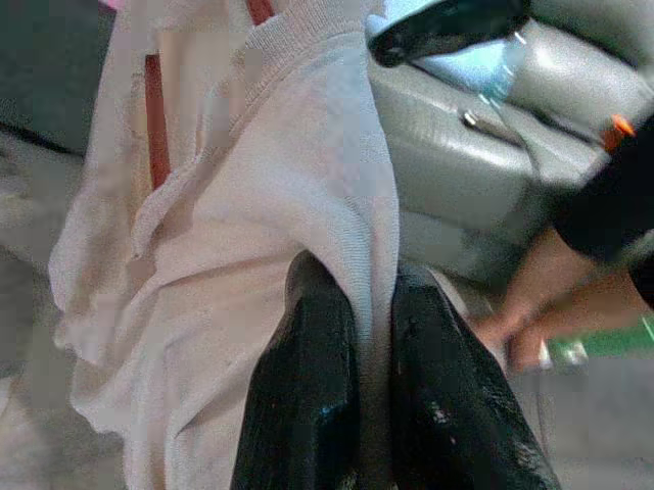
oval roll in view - NO
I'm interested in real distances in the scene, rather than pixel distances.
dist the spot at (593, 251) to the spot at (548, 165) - 0.22m
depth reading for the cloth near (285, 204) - 0.09m
